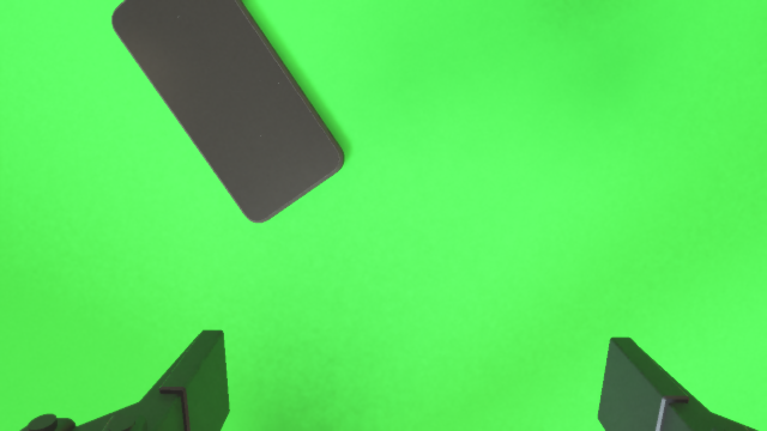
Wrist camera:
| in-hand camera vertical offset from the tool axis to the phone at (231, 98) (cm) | up: 7.0 |
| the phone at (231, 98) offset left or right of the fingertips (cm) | left: 9.9 |
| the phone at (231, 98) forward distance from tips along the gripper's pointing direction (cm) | 17.2 |
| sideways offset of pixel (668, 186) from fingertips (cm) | right: 14.8 |
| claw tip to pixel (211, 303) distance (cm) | 22.3 |
